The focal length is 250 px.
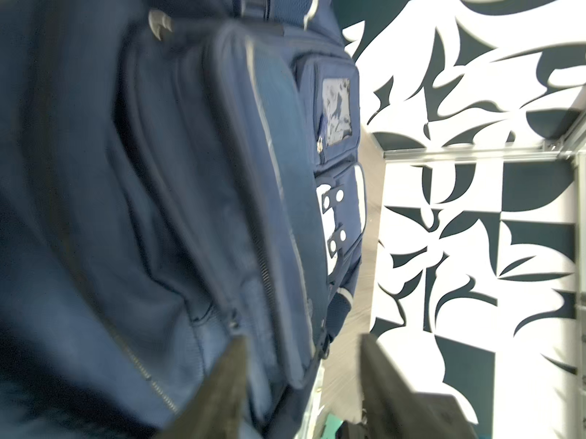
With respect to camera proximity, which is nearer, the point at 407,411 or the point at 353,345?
the point at 407,411

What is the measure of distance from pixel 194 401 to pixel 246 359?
0.065 ft

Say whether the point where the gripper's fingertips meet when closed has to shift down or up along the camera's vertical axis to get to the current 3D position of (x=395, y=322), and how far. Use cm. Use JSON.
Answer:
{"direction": "down", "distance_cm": 23.7}

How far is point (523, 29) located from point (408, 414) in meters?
0.514

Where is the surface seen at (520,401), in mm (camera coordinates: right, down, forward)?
(523, 389, 561)

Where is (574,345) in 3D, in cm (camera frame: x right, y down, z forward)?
(61.2, 25.7, 52.4)

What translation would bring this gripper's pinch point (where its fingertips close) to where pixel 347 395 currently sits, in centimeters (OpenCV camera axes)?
(12.7, 34.0, 49.5)

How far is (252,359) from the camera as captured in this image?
218 millimetres

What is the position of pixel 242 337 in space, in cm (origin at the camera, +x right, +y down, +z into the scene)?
(-1.7, 3.8, 8.8)

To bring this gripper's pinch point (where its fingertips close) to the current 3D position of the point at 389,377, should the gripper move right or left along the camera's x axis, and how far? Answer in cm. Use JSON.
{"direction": "right", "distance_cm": 2.7}

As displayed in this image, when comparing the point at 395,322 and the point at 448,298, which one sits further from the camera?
the point at 395,322

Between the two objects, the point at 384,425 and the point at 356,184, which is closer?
the point at 384,425

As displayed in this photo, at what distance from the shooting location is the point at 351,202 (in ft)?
1.289

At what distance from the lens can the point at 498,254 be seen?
2.035ft

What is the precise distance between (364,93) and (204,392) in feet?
1.922

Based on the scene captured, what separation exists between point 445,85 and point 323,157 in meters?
0.355

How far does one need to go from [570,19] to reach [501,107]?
0.205m

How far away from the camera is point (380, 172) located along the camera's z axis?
749 mm

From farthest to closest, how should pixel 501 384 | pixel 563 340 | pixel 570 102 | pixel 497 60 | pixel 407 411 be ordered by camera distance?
pixel 501 384, pixel 563 340, pixel 570 102, pixel 497 60, pixel 407 411

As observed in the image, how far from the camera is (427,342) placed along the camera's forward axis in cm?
67.7

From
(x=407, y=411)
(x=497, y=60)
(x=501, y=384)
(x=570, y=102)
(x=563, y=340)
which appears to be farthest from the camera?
(x=501, y=384)

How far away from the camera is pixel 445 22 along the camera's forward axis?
0.350 m

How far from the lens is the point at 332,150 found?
1.076 ft

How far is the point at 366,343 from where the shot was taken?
3.57 inches

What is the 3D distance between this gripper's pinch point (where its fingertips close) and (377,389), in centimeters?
3.0

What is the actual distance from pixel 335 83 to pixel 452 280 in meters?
0.612

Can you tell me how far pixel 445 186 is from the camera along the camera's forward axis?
709mm
